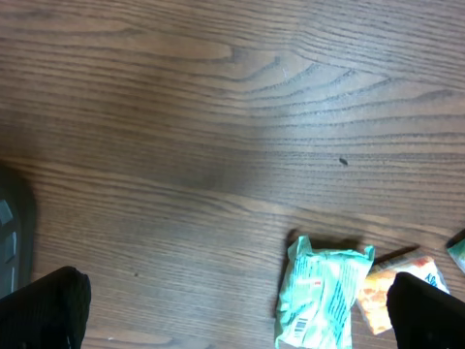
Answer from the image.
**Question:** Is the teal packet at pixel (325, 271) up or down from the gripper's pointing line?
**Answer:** Down.

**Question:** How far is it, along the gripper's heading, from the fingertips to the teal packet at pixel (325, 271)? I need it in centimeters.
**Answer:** Around 13.4 centimeters.

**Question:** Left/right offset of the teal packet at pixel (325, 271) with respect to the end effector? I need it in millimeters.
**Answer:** Right by 78 millimeters.

